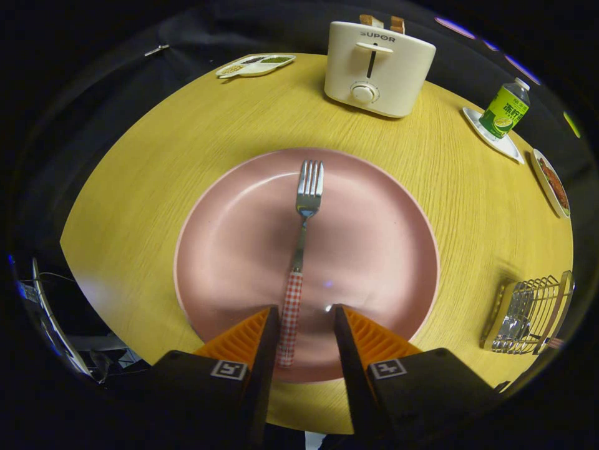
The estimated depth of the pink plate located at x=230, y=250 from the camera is 15.7 cm.
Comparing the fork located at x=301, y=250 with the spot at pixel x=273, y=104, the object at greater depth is the spot at pixel x=273, y=104.
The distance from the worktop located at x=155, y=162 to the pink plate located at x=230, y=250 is 19.1 cm.
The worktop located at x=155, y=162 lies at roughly 21.2 cm from the camera.
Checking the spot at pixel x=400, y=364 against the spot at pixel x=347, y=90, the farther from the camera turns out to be the spot at pixel x=347, y=90.
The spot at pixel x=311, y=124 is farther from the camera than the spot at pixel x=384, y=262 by 7.3 cm.
